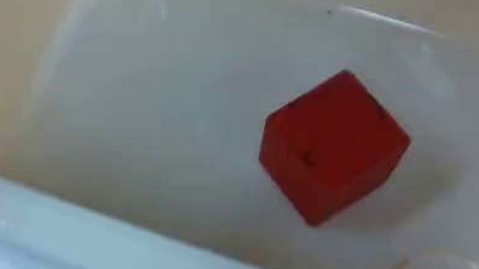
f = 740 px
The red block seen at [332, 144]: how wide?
63 millimeters.
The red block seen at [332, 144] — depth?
352 millimeters.
